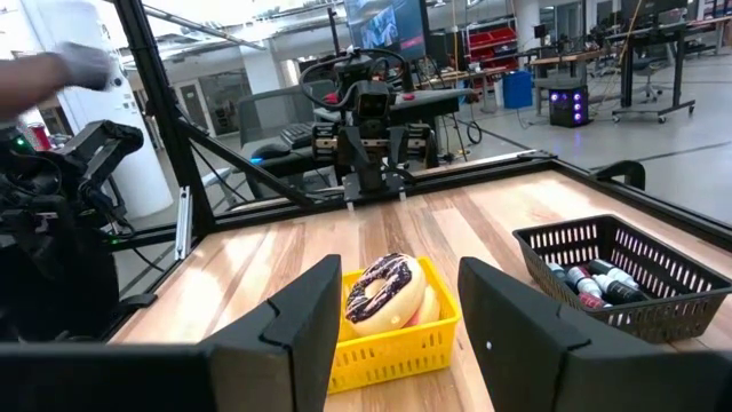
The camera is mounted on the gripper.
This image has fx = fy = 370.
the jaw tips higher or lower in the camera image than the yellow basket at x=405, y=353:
higher
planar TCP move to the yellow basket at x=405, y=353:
0.021 m to the right and 0.160 m down
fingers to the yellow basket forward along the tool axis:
0.144 m
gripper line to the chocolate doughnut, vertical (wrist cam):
0.118 m down
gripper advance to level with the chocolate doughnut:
0.166 m
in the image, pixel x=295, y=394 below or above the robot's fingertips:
below
